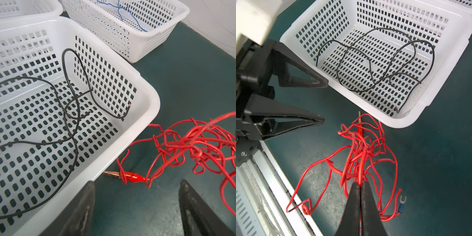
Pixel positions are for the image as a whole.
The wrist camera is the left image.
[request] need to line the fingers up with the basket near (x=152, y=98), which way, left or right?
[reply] Right.
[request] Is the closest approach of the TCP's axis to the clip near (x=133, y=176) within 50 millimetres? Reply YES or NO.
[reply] NO.
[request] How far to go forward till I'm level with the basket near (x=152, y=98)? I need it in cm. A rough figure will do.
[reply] 11 centimetres.
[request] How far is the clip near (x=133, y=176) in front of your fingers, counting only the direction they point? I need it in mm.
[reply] 95 millimetres.
